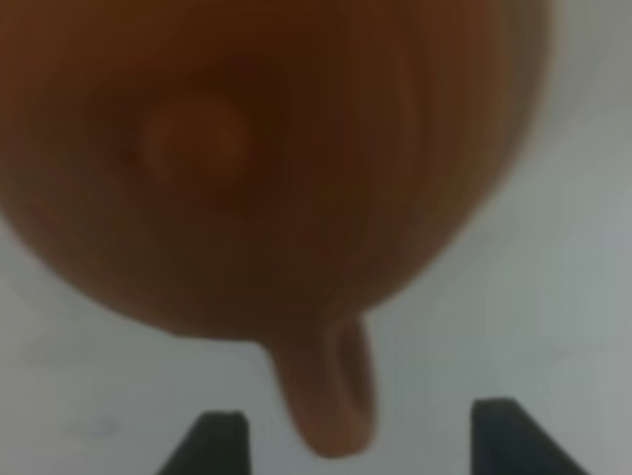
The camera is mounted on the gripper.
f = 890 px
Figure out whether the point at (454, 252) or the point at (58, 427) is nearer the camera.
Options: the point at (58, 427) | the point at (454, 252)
the point at (454, 252)
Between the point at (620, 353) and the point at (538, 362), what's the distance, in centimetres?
1.8 cm
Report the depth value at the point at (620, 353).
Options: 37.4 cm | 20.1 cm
20.1 cm
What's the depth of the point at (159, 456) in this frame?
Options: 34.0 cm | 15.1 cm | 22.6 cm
22.6 cm
